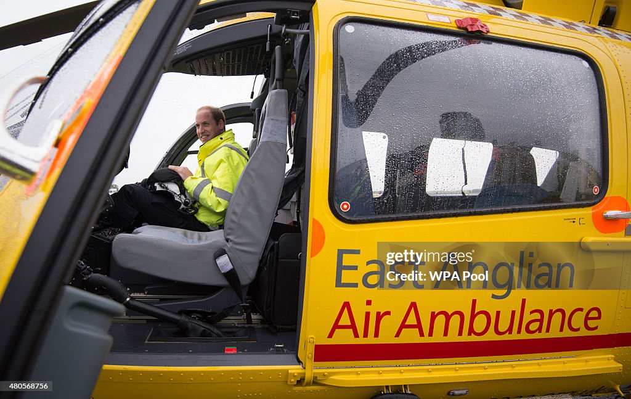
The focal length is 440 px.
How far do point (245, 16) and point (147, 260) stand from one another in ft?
6.59

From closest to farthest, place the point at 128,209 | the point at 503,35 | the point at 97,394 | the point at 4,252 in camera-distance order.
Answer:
the point at 4,252 → the point at 97,394 → the point at 503,35 → the point at 128,209

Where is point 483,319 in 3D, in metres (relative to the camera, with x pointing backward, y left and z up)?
(-1.94, -0.73, -0.52)

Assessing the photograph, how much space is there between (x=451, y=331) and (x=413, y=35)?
1.31m

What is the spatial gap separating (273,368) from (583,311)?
1446mm

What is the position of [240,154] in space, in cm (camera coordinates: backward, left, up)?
(-276, 47, 28)

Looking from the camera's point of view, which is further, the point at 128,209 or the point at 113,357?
the point at 128,209

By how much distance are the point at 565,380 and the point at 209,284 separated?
1.78m

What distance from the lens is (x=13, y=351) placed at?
2.64 feet

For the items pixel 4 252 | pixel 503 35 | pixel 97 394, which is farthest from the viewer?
pixel 503 35

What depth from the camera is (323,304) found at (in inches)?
71.0

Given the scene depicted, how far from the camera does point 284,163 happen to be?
2.19m

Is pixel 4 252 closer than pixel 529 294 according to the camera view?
Yes

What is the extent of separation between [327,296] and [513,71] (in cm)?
134

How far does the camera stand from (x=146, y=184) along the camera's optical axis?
9.59ft

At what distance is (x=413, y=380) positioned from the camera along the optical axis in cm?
188

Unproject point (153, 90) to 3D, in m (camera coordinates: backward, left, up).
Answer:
(-1.00, 0.37, 0.25)

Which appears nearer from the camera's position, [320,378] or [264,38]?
[320,378]

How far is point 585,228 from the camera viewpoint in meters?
2.03

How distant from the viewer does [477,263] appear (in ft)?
6.26

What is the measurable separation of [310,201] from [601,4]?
6.80 ft

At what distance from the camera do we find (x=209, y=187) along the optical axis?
2.56 metres

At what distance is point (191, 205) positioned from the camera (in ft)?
9.14
